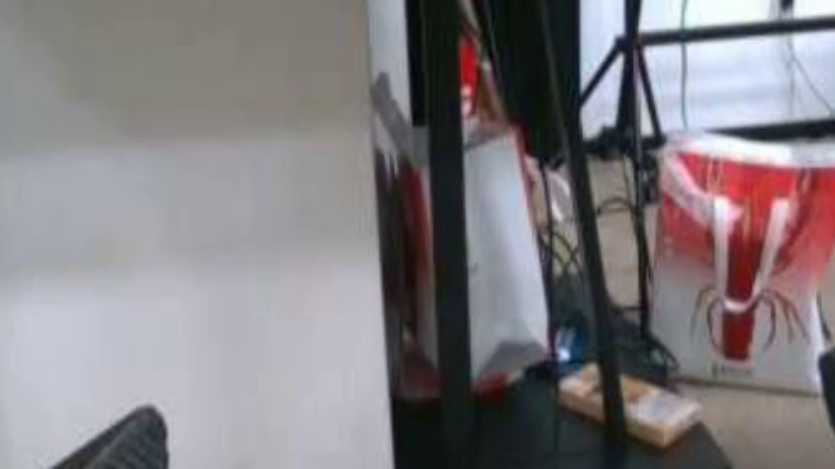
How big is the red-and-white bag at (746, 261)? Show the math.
True span ≈ 25.2 cm
Opposite edges: (658, 256), (825, 267)
Apparent span = √((825 - 658)² + (267 - 256)²) = 167 px
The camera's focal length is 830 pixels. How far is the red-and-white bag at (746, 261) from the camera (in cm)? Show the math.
Distance from the camera = focal length × true span / apparent span = 830 × 25.2 / 167 = 125.2 cm
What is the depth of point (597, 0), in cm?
272.0
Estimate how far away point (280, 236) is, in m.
0.84
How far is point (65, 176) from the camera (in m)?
0.80
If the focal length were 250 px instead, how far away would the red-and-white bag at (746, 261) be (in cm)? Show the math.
Distance from the camera = focal length × true span / apparent span = 250 × 25.2 / 167 = 37.7 cm
